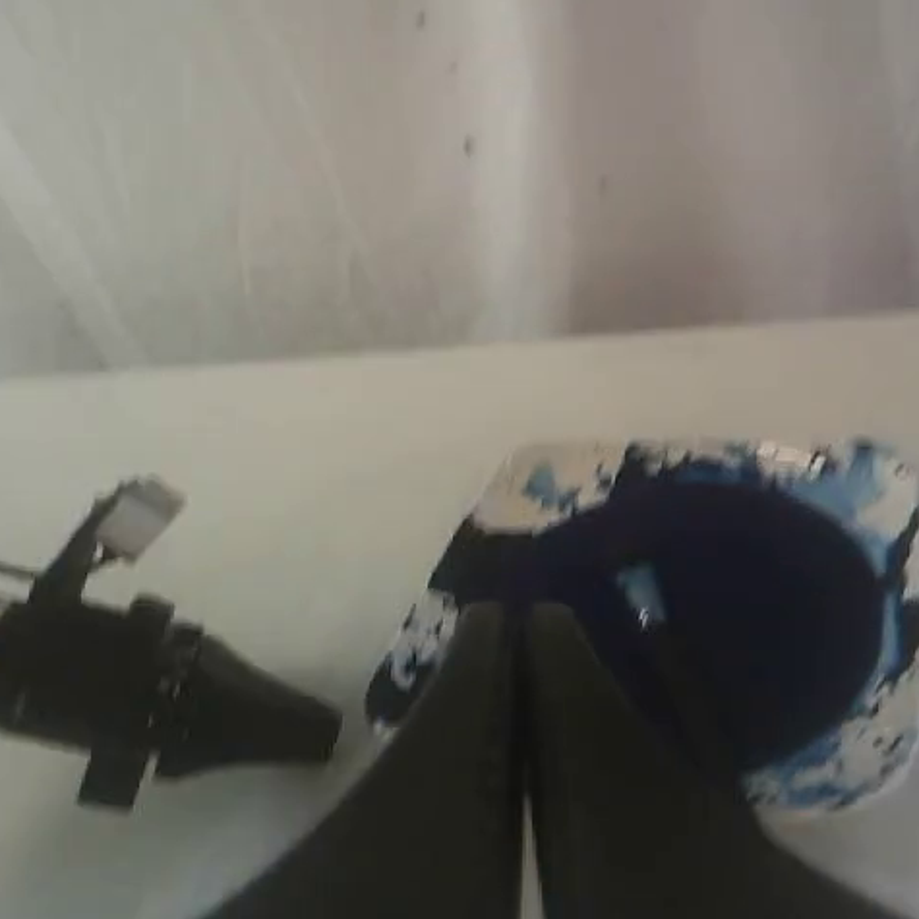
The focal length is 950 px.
The off-center distance of the paint-stained dish at [554, 492] from the gripper centerline is 36 mm to the right.
For the fingertips to be even with the paint-stained dish at [554, 492], the arm must advance 401 mm.
